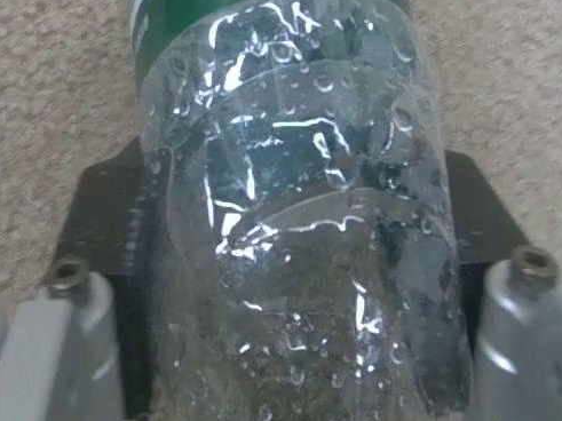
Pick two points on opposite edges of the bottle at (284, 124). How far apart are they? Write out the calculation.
Actual size ~ 5.6 cm
Endpoints: (139, 141), (436, 107)
Size in the image = sqrt((436 - 139)**2 + (141 - 107)**2) = 299 px
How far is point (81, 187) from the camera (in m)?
0.108
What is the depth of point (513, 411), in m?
0.087
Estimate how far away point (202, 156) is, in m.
0.096
